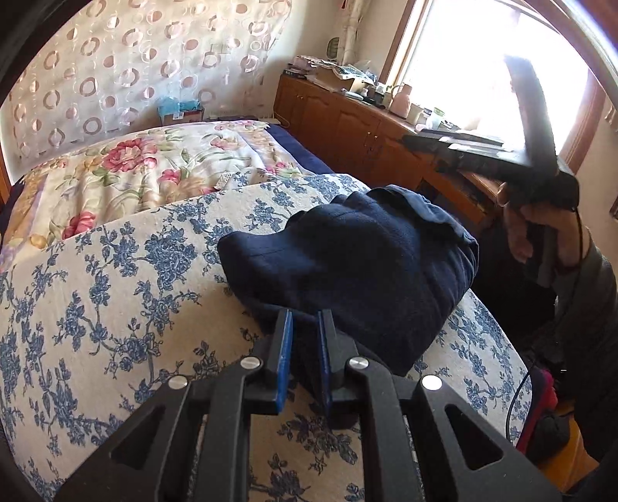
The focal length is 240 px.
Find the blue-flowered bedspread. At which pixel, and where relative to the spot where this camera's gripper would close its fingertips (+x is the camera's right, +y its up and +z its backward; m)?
(116, 278), offset (-0.167, 0.016, -0.029)

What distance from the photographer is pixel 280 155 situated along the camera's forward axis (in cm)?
94.1

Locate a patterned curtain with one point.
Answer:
(135,62)

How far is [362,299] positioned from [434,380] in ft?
0.291

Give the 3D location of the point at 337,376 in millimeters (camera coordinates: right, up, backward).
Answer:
(10, -41, -73)

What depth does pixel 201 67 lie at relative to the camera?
3.872ft

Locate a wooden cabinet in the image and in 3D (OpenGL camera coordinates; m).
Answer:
(348, 120), at (0.259, 0.857, -1.301)

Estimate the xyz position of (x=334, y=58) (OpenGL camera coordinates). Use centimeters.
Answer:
(23.6, 169.1, -148.6)

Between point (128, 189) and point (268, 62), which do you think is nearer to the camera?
point (128, 189)

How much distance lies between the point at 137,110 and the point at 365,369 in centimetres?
195.0

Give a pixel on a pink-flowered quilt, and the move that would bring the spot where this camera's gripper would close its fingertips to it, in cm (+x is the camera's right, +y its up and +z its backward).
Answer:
[155,166], offset (-54.8, 36.1, -55.6)

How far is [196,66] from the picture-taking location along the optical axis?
3.801ft

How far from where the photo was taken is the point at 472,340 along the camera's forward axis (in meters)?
0.216

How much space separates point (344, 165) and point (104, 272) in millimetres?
1501

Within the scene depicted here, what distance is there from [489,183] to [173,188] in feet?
4.466

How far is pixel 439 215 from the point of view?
0.202 metres

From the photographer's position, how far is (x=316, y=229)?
0.575ft

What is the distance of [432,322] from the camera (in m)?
0.158

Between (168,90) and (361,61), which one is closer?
(168,90)

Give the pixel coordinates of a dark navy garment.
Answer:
(355, 267)

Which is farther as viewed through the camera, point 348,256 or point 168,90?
point 168,90

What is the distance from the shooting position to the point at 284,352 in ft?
0.274
